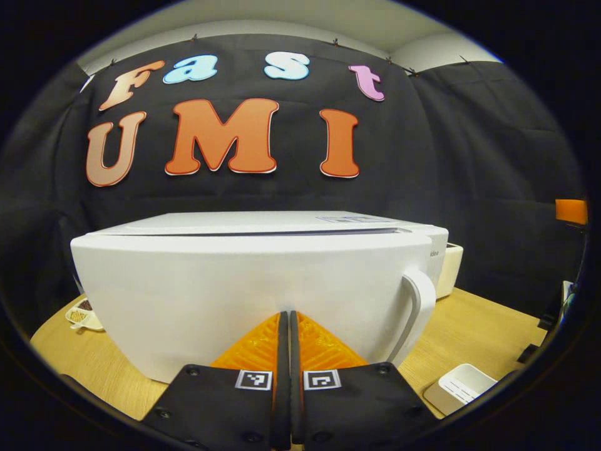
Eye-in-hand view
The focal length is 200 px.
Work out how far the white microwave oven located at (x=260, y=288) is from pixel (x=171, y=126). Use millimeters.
716
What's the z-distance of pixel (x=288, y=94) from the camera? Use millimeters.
615
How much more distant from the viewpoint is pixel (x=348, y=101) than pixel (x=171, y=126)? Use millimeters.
178
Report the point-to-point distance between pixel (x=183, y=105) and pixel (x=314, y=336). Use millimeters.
812
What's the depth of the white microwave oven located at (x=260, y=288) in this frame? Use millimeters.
130
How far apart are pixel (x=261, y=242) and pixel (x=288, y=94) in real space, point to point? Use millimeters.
756
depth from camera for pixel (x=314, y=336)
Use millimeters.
105
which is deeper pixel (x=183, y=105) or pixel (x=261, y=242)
pixel (x=183, y=105)
